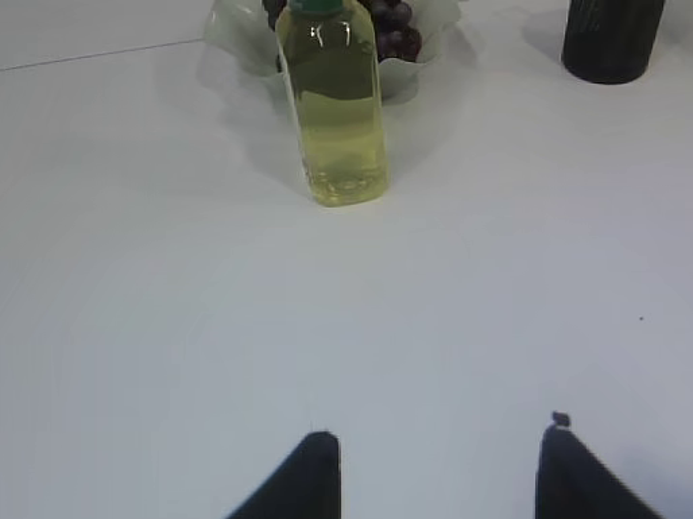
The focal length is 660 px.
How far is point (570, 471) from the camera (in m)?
0.100
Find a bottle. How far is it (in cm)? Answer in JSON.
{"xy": [325, 37], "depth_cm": 40.7}
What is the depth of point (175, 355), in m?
0.423
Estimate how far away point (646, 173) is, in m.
0.527
